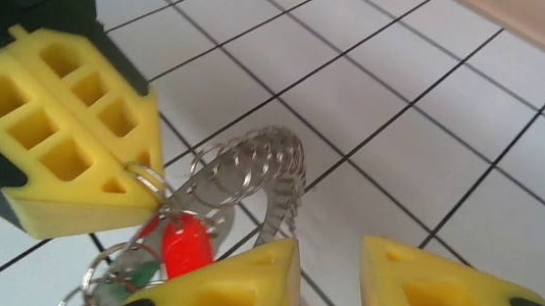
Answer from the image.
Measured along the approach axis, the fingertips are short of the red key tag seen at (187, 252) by 2.4 cm.
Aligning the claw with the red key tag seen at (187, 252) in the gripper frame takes 4.4 cm left and 2.4 cm down.
